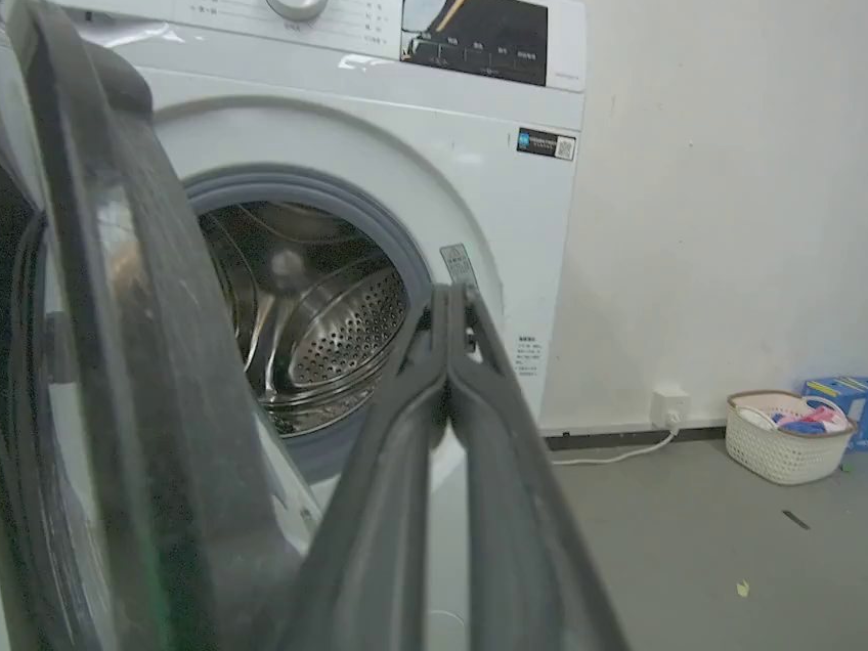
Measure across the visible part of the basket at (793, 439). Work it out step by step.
Real size ≈ 29.2 cm
Opposite edges: (726, 427), (844, 449)
Apparent size = √((844 − 726)² + (449 − 427)²) = 120 px
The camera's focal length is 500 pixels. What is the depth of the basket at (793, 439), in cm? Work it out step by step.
Distance = focal length × real size ÷ apparent size = 500 × 29.2 ÷ 120 = 121.7 cm
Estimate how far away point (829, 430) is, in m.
1.230
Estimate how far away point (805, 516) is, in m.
1.103
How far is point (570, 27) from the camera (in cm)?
51.6
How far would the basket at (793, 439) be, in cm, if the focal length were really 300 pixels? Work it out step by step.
Distance = focal length × real size ÷ apparent size = 300 × 29.2 ÷ 120 = 73.0 cm
